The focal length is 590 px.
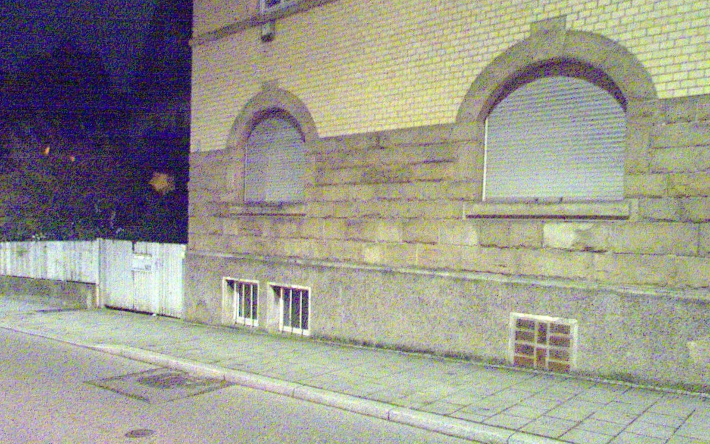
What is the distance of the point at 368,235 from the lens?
8119 millimetres

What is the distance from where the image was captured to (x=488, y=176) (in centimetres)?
711

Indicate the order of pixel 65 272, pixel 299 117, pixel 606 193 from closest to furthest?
pixel 606 193
pixel 299 117
pixel 65 272

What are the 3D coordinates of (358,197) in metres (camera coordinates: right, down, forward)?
(0.05, -0.32, 8.20)

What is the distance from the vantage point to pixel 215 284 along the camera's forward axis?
10274 millimetres

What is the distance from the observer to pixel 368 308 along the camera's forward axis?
7995 millimetres

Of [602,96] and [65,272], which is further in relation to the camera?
[65,272]

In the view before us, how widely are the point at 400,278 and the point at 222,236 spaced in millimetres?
3969

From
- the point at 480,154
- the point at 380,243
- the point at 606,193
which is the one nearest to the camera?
the point at 606,193

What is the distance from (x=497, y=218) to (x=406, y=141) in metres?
1.61

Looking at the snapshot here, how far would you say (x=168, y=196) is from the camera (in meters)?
27.3

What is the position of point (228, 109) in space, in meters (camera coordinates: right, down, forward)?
(-2.17, -1.88, 10.29)

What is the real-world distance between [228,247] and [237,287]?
2.26 ft

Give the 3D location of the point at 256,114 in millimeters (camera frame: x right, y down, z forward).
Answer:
(-1621, -1709, 9829)

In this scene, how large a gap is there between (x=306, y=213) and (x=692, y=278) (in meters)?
5.23

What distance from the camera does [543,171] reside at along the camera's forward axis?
667 cm

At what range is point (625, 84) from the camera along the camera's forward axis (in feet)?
19.6

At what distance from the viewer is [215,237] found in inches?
411

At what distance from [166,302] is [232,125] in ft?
12.3

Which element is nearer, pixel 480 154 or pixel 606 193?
pixel 606 193

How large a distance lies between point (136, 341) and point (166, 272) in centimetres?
276

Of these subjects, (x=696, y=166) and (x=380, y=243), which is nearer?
(x=696, y=166)

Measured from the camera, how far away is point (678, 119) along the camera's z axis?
219 inches
